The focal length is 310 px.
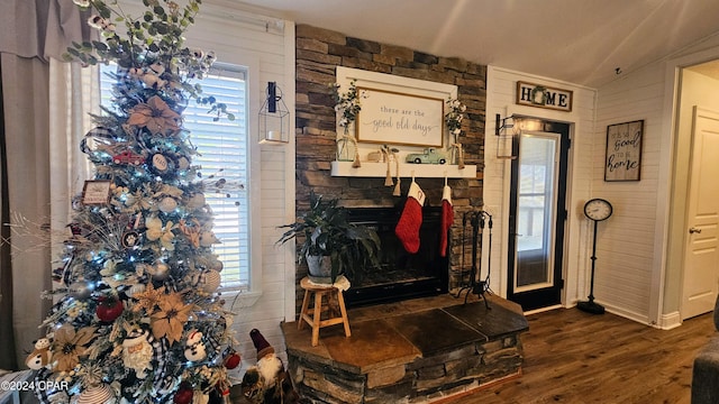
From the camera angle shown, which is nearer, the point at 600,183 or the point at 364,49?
the point at 364,49

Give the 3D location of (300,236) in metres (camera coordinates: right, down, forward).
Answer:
(-0.44, 0.25, 2.30)

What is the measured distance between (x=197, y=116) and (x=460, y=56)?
7.34 feet

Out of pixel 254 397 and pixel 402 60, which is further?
pixel 402 60

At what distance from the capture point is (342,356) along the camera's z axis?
185 cm

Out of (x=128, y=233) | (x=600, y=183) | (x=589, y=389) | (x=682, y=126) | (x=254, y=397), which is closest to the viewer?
(x=128, y=233)

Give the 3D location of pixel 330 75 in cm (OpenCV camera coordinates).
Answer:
(-22, -96, 235)

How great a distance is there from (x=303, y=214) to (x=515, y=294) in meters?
2.50

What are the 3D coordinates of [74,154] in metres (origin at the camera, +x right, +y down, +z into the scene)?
(-1.62, -0.27, 1.76)

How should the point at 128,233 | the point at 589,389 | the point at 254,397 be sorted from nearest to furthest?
the point at 128,233
the point at 254,397
the point at 589,389

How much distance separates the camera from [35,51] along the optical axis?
5.41 ft

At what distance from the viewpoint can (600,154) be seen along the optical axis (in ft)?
11.6

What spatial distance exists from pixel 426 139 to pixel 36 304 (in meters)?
2.79

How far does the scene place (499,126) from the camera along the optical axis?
3043 mm

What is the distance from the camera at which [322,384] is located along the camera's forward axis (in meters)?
1.90

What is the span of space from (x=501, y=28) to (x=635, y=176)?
2.24 m

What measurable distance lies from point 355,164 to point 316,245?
2.24 ft

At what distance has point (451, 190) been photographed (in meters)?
2.83

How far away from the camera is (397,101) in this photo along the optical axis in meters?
2.58

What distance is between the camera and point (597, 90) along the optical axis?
3559 millimetres

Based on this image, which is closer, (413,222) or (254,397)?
(254,397)

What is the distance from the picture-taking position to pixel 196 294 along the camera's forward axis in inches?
57.3

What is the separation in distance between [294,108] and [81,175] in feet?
4.39
